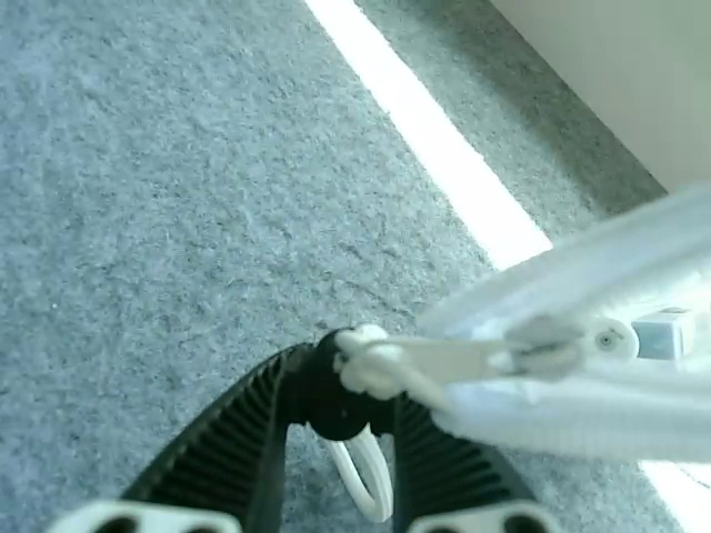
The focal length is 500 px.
Input: How much depth separates the spot at (284, 237) from the spot at (473, 220)?
Output: 6.3 centimetres
Input: Depth to the spot at (561, 378), please.
Output: 9.6 centimetres
Input: 80 centimetres: is the spot at (500, 138) farther than that from the camera?
Output: no
Input: The spot at (187, 180) is how far from the camera?
Output: 23.8 centimetres
